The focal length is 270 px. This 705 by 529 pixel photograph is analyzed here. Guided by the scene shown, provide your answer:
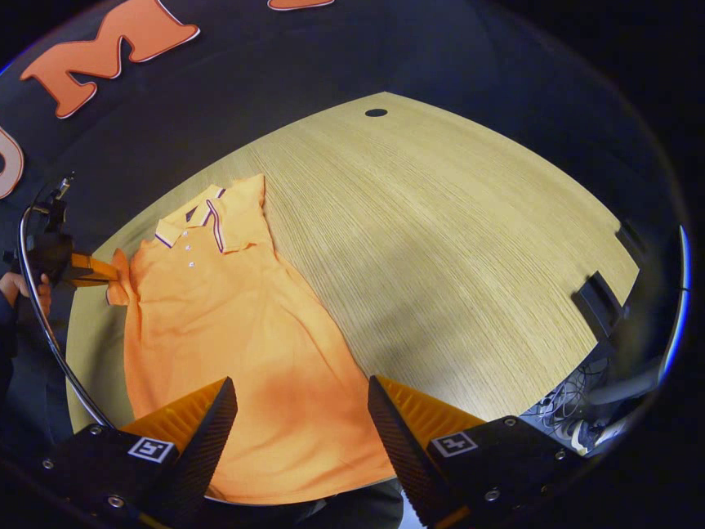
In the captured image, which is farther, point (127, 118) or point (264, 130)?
point (264, 130)

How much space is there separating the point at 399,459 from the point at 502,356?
0.581 ft

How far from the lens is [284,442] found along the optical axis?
19.4 centimetres

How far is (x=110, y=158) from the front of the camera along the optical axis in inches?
14.31

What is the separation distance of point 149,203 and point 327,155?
0.511 m

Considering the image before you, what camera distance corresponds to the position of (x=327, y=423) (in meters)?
0.203

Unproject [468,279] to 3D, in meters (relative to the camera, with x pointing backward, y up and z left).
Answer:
(-0.260, -0.016, -0.125)

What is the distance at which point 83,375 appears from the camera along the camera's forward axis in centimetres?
26.4

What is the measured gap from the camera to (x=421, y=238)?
0.988 ft

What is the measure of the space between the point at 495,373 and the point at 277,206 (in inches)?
15.16

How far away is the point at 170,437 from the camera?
0.061 metres

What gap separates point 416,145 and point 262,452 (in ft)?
1.770

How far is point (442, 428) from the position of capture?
86mm

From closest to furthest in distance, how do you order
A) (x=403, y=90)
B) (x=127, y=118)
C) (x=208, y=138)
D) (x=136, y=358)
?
(x=136, y=358) → (x=127, y=118) → (x=208, y=138) → (x=403, y=90)

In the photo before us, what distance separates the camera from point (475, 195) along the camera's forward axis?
0.321 m

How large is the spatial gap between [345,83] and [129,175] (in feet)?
2.024

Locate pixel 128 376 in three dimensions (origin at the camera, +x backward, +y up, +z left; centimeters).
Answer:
(-24.6, -19.2, 31.9)

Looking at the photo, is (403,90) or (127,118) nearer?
(127,118)

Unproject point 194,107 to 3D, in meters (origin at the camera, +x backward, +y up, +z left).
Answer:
(-0.403, 0.408, 0.319)

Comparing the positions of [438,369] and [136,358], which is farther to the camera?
[136,358]

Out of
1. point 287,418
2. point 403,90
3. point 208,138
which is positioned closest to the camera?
point 287,418

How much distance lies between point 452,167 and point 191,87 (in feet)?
1.775

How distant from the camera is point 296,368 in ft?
0.785
